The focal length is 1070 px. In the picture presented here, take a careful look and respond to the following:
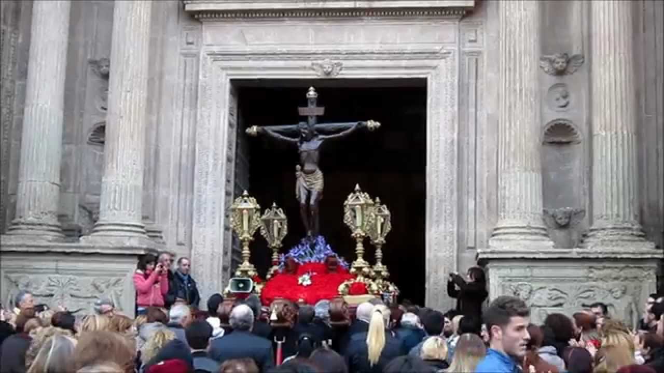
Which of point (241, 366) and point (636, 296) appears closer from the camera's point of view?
point (241, 366)

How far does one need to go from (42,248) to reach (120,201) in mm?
1491

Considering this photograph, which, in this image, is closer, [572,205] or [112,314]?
[112,314]

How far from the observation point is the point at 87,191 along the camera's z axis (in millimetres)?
19625

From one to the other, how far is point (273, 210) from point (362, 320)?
8459 millimetres

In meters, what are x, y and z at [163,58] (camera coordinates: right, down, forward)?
(-3.12, -2.38, 19.81)

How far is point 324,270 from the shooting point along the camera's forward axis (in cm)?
1778

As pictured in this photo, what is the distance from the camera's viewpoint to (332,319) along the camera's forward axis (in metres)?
10.7

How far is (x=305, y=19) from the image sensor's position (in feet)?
64.9

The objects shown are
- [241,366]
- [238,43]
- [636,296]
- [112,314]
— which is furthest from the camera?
[238,43]

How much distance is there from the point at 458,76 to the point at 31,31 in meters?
7.84

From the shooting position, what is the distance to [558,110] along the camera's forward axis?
1900cm

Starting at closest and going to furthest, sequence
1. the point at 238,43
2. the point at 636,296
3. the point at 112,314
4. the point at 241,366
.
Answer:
the point at 241,366, the point at 112,314, the point at 636,296, the point at 238,43

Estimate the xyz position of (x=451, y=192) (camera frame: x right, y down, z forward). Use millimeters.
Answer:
(2113, 105, 18922)

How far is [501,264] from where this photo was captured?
55.8 ft

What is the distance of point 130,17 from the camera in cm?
1888

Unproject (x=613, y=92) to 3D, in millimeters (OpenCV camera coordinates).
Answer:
(4670, -1554, 17766)

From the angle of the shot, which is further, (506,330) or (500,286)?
(500,286)

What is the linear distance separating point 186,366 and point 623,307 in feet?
34.6

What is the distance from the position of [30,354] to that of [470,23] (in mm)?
13242

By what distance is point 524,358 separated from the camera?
837 cm

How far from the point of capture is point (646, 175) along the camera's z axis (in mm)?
18516

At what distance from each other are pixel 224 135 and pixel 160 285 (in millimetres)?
3768
